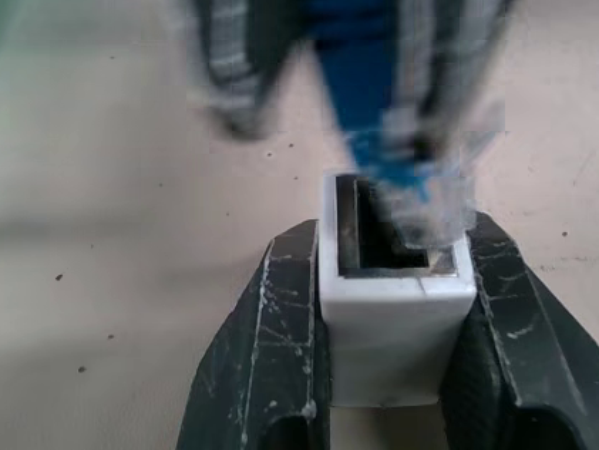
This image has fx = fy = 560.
Along the optical axis, the spot at (120, 178) is offset behind the white coupler near (393, 329) by 1.7 inches.
Along the optical axis, the spot at (103, 231) is offset behind the spot at (433, 241) by 1.6 inches.
Between the spot at (359, 449) and the spot at (246, 227), the object deeper in the scene is the spot at (246, 227).
A string stretched from the spot at (582, 251) to the white coupler near (393, 329) would measure 2.0 inches.
The range from the camera to the spot at (582, 251) is 4.0 inches.
The spot at (73, 372) lies at roughly 3.7 inches from the camera.
